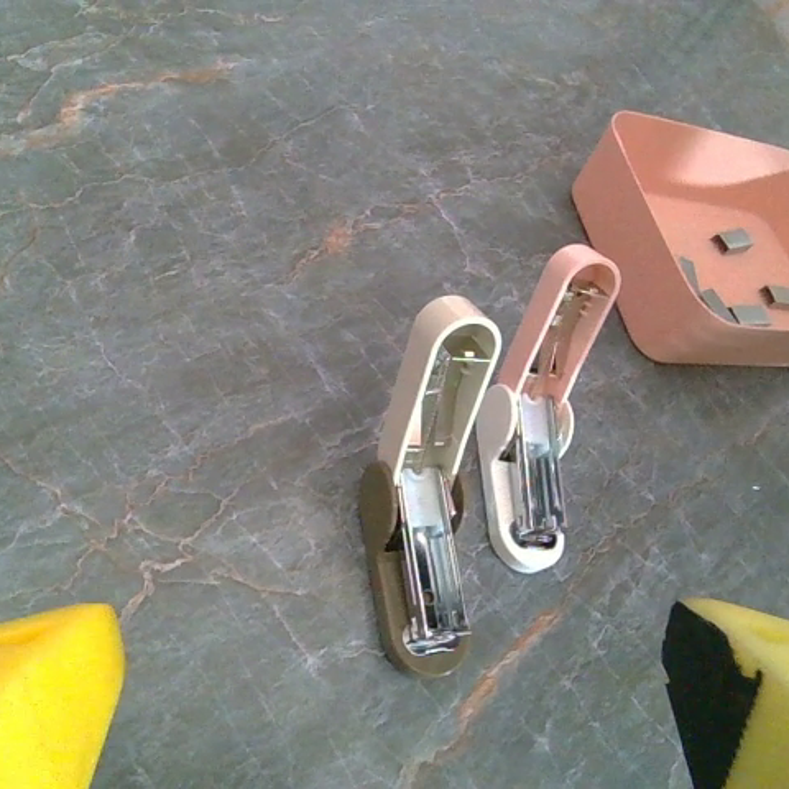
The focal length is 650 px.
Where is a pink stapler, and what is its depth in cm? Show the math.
Position in the image: (525, 426)
Edge pixels: (504, 560), (571, 244)
Size in pixels = sqrt((571 - 504)^2 + (560 - 244)^2) = 323 px
Physical size: about 11.0 cm
Distance = focal length * physical size / size in pixels = 650 * 11.0 / 323 = 22.1 cm
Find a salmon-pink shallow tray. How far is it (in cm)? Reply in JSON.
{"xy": [747, 255], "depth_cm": 38.9}
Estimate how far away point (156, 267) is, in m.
0.23
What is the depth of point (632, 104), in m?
0.43
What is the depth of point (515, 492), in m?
0.23
